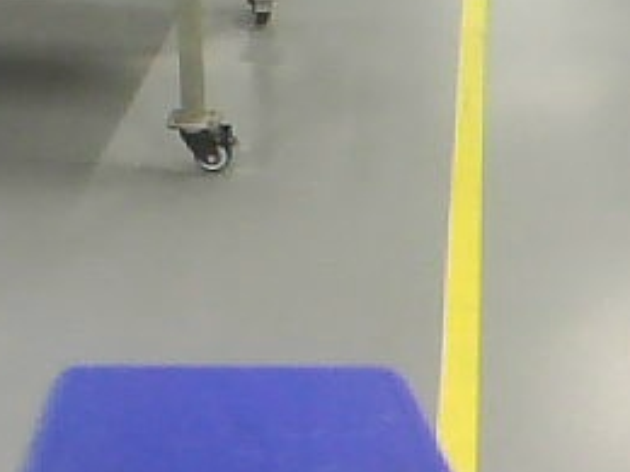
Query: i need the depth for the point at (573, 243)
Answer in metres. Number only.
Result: 2.001
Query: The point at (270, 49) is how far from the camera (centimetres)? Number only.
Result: 262.4
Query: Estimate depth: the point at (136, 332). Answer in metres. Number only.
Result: 1.793
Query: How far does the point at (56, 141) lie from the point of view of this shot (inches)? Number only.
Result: 90.0
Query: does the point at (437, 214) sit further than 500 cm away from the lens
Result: No
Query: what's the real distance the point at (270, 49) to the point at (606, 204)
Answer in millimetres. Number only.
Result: 869
